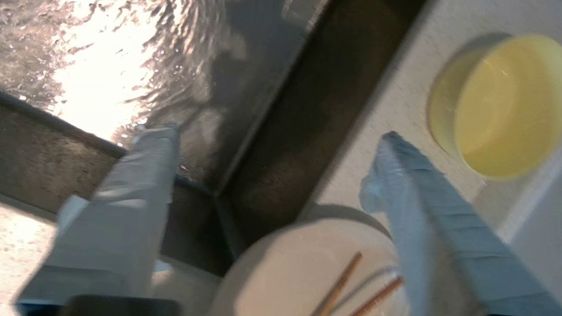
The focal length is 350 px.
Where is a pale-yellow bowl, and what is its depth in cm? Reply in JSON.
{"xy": [507, 103], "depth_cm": 32.3}
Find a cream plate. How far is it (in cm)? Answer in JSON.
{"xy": [286, 282], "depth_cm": 33.6}
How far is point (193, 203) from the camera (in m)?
0.471
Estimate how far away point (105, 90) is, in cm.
47.2
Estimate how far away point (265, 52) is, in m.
0.507
